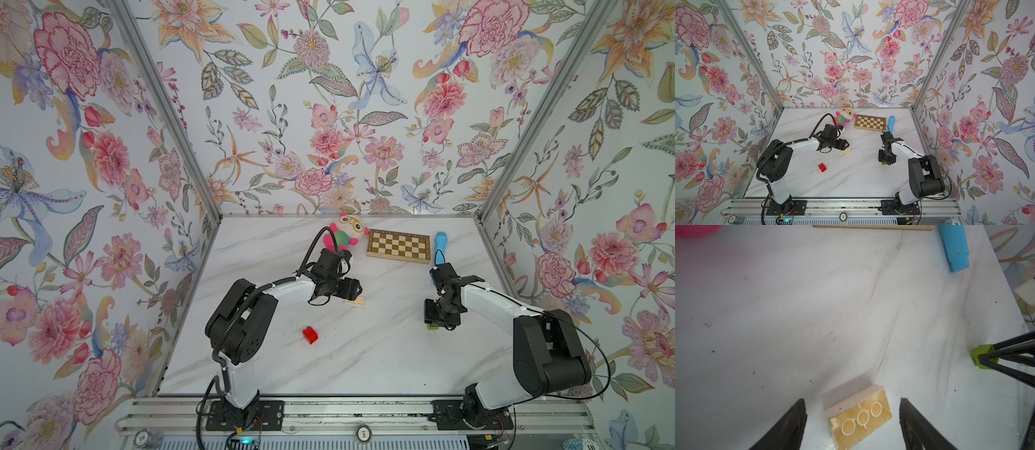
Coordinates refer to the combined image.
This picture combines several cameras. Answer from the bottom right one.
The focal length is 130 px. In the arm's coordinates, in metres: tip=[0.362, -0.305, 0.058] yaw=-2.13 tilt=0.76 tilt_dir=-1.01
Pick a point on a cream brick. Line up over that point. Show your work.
Cream brick: at (860, 417)
Where the gripper would land: (837, 392)
Offset right in the image ≈ 0.018 m
Offset up in the image ≈ -0.018 m
Image right, in the arm's axes = (cos(yaw), sin(yaw)) = (cos(-2.13), sin(-2.13)) = (-0.531, -0.848)
Image up, in the arm's axes = (-sin(yaw), cos(yaw)) = (0.848, -0.531)
Move = offset right × image right + offset up × image up = 0.018 × (-0.531, -0.848) + (-0.018) × (0.848, -0.531) = (-0.025, -0.006) m
New position = tip + move = (0.362, -0.305) + (-0.025, -0.006) = (0.337, -0.311) m
Length of the move = √((-0.025)² + (-0.006)²) = 0.026 m
Lined up to begin with (within 0.02 m)? 0.026 ≥ 0.02, so no
